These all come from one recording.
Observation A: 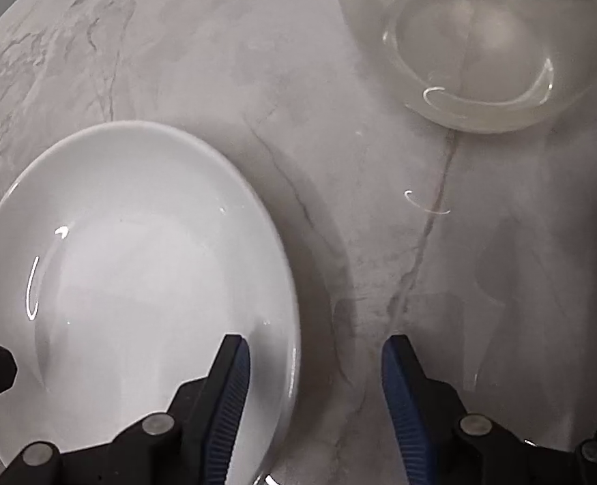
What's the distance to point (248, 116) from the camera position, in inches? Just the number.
6.6
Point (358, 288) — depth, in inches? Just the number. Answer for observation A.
5.7
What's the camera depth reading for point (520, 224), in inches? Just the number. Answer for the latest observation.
5.4
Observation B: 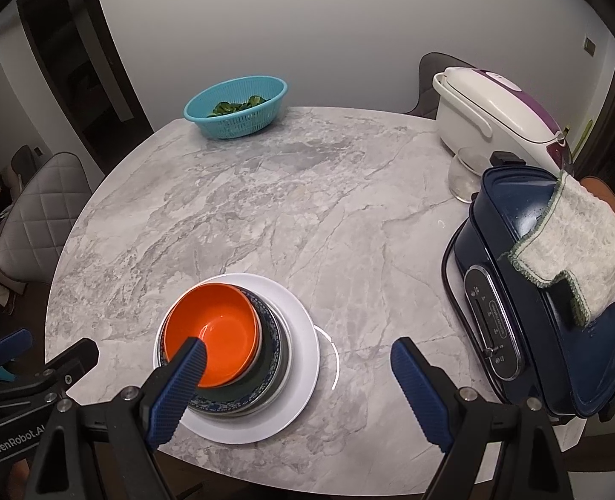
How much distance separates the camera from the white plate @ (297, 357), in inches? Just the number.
11.4
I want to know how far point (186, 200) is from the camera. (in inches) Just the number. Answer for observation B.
18.5
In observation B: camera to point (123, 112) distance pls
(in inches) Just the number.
94.6
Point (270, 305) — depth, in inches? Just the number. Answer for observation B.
12.6
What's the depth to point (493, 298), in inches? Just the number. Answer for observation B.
9.9
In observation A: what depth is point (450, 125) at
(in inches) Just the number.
5.6
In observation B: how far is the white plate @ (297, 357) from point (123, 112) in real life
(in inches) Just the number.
145.3
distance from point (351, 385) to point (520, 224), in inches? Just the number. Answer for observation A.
3.3
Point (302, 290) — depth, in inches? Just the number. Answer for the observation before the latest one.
5.9
